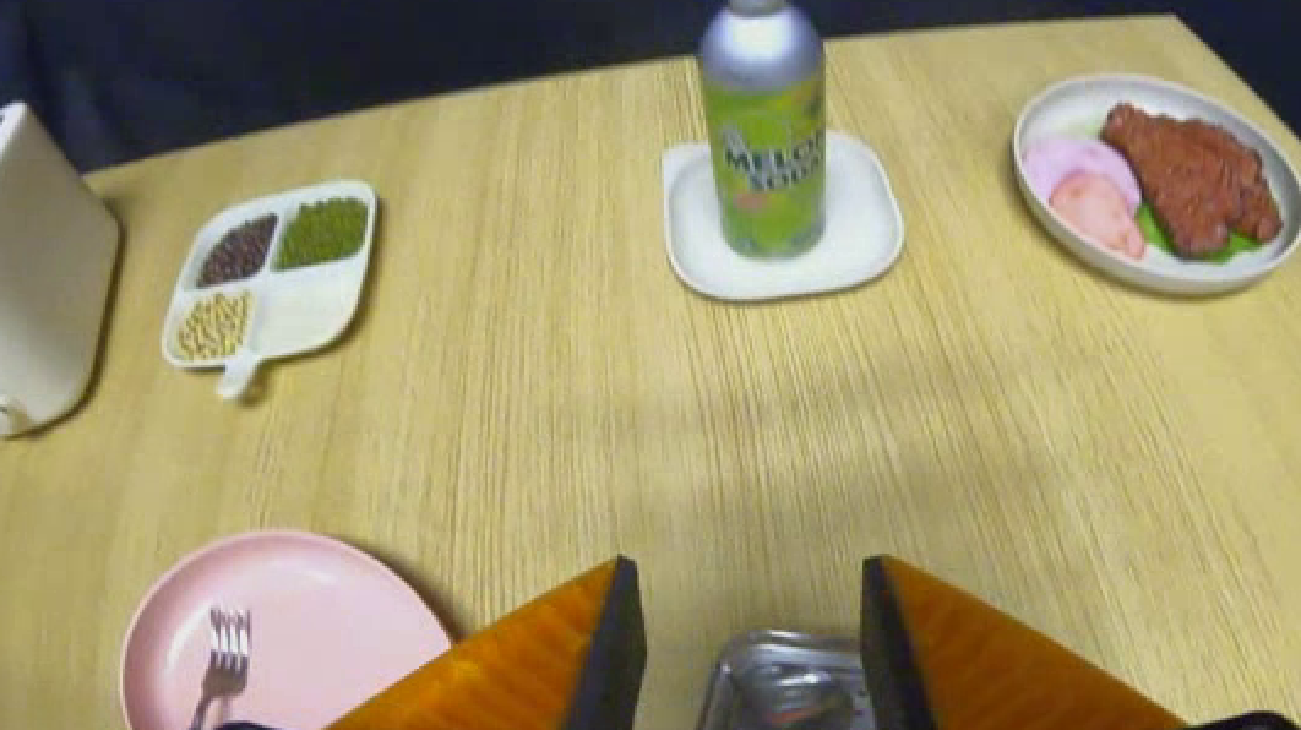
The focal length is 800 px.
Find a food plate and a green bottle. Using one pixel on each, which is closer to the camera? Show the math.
Food plate: pixel (1064, 116), depth ≈ 52.2 cm
Green bottle: pixel (760, 50), depth ≈ 35.6 cm
Depths: 35.6 < 52.2
Closer to the camera: green bottle
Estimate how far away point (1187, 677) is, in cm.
26.1
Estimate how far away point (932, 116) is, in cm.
56.8
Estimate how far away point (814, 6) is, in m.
0.695
